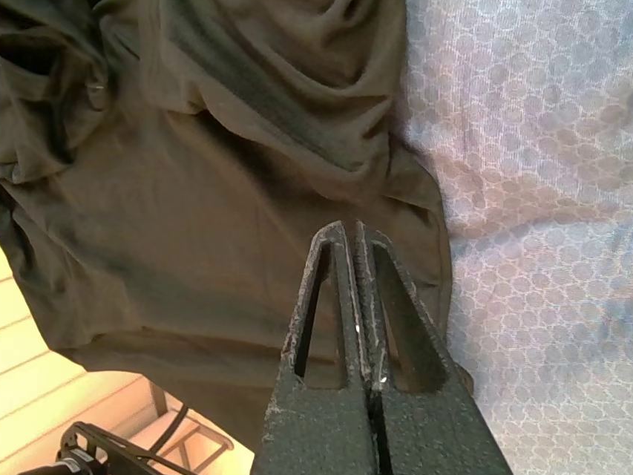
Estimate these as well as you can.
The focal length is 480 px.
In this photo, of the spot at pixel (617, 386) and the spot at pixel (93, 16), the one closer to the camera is the spot at pixel (617, 386).
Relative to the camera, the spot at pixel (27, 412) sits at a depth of 49.9 in.
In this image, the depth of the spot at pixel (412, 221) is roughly 8.2 in.
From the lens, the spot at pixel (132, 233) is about 13.1 in away.
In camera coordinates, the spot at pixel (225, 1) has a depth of 8.7 in.
